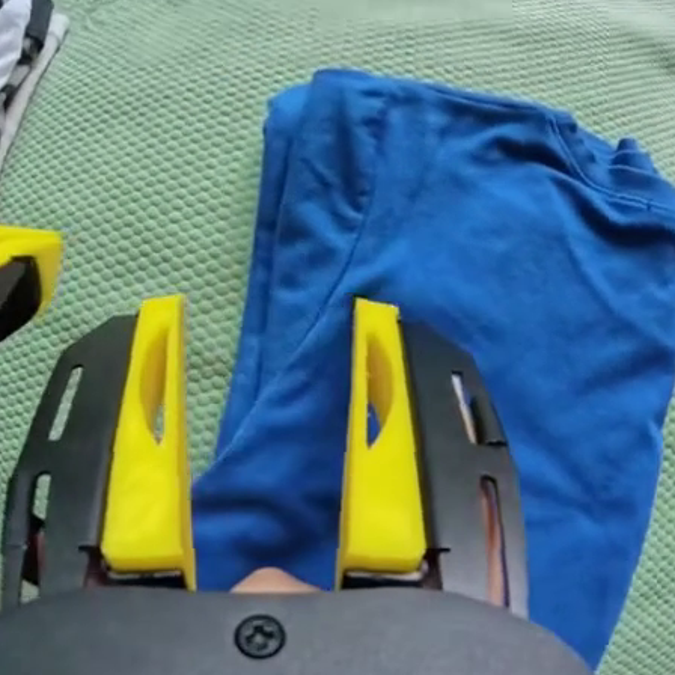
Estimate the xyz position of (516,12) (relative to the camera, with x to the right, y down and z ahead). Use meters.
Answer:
(0.126, -0.209, 0.218)

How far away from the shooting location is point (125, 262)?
0.605 feet

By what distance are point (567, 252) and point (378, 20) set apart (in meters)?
0.172

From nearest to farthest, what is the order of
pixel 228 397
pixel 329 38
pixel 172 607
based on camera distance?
pixel 172 607 → pixel 228 397 → pixel 329 38

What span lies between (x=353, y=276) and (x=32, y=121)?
22.2 cm

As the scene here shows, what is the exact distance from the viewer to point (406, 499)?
7.2cm

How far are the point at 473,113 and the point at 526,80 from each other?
0.214ft

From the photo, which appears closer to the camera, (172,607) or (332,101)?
(172,607)

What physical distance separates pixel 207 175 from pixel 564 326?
0.187 meters

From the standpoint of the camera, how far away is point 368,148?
18.4 cm

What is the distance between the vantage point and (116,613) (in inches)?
1.72

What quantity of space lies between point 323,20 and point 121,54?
0.128 meters

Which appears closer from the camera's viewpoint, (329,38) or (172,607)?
(172,607)

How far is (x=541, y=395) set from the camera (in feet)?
0.599

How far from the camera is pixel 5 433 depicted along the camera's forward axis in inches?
6.87

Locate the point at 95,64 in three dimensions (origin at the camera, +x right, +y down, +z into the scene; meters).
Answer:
(-0.147, -0.173, 0.202)

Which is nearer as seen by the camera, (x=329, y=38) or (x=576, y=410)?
(x=576, y=410)

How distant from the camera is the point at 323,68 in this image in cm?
19.7

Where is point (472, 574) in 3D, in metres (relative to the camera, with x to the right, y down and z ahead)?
(0.023, 0.038, 0.062)

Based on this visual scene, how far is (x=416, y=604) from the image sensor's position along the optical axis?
5.1 cm

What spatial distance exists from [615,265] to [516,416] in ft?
0.297

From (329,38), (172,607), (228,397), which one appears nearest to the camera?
(172,607)

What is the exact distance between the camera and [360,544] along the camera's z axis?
0.065 meters
